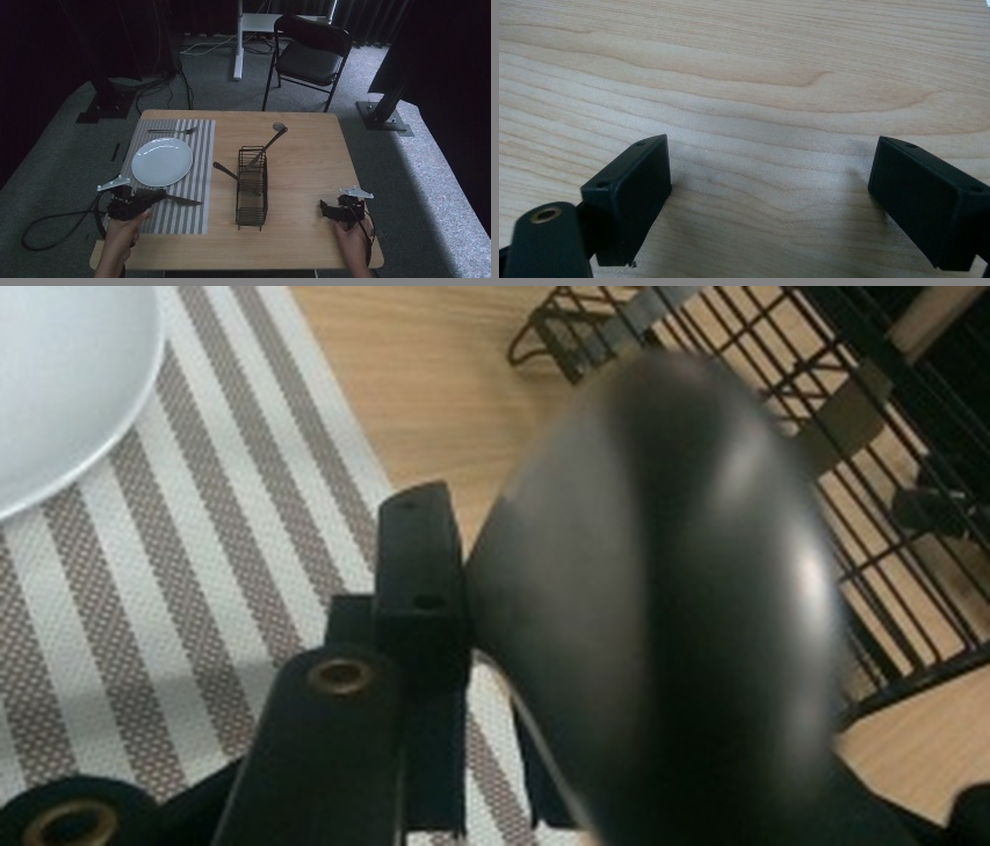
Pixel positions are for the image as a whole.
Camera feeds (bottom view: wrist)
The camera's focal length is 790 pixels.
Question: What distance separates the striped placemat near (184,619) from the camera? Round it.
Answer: 21 cm

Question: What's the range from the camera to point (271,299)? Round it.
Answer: 29 cm

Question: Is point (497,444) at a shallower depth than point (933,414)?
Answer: Nope

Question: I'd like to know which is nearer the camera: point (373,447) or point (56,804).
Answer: Point (56,804)

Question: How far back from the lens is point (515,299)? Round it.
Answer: 40 cm

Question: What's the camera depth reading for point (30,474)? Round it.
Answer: 18 cm

